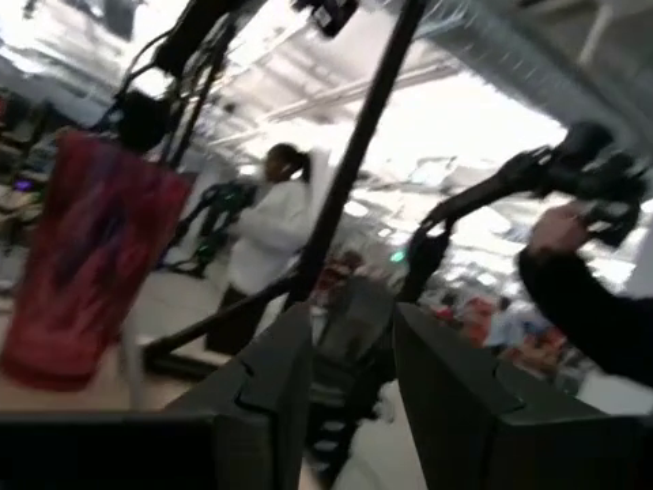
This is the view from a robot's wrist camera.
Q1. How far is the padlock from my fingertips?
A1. No padlock visible

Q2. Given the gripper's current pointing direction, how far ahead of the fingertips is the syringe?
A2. Not in view

